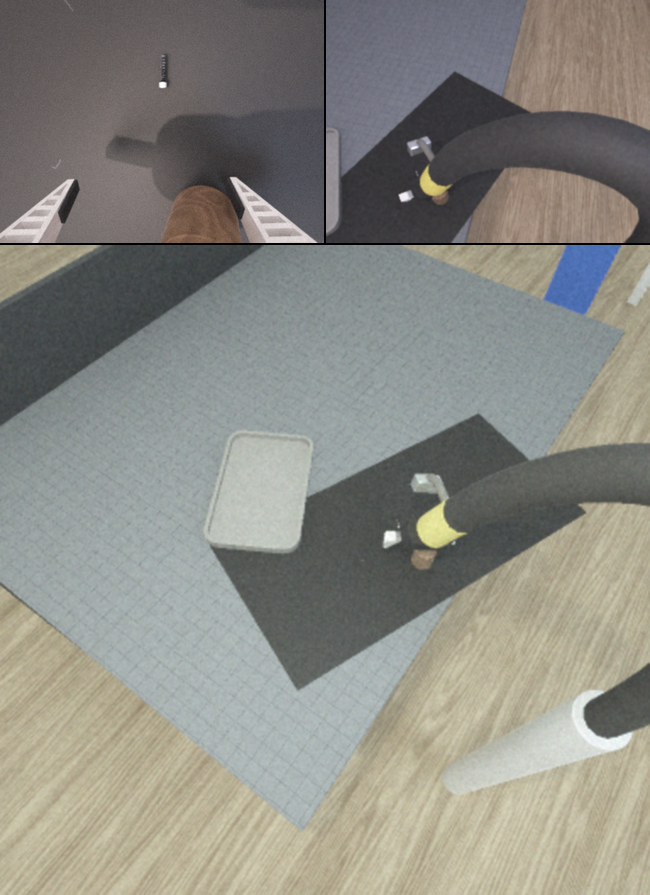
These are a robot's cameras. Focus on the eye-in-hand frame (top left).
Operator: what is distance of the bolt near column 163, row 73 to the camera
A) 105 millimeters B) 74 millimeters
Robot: A)
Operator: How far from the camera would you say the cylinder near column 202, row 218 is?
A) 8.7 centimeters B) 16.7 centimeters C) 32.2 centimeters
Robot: A)
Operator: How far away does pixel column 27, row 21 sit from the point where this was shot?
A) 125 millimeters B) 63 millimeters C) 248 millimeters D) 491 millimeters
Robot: A)
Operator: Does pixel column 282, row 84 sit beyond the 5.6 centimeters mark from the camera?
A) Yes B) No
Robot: A)
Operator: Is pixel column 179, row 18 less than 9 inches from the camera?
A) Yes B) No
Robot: A)
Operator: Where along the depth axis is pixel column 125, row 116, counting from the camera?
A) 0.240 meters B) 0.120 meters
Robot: B)
